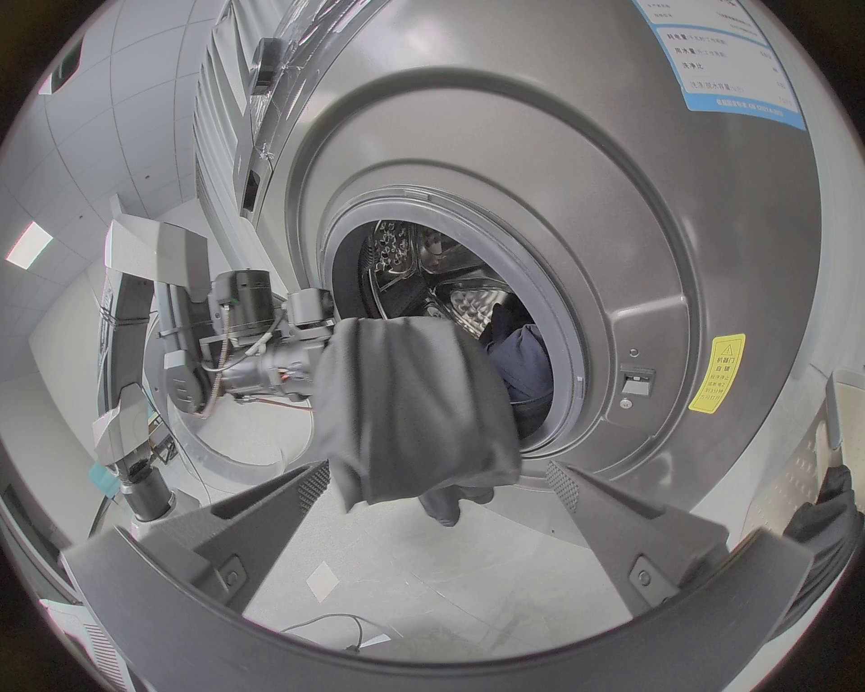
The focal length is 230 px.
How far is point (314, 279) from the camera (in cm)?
31.0
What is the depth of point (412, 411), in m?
0.14
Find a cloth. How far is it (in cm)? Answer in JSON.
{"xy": [412, 404], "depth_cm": 14.5}
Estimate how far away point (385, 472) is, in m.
0.12
